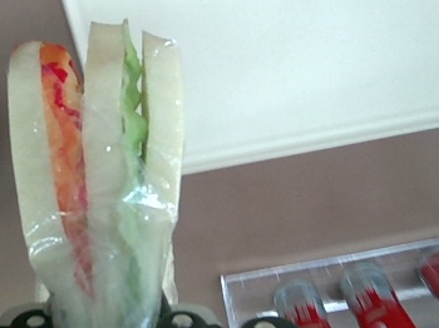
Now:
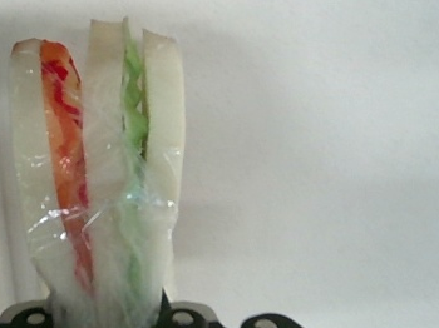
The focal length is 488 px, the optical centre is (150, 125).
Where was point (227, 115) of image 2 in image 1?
out of view
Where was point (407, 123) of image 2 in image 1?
out of view
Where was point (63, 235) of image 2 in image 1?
moved
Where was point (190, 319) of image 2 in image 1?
on the gripper
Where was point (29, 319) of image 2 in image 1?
on the gripper
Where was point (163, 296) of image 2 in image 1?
on the gripper
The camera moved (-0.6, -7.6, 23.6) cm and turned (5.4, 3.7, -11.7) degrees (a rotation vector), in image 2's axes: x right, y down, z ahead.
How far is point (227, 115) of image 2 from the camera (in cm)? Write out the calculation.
Same point in image 1: out of view, so can't triangulate
Depth ≈ 20.6 cm
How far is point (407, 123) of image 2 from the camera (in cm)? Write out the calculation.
Same point in image 1: out of view, so can't triangulate
Depth ≈ 20.4 cm
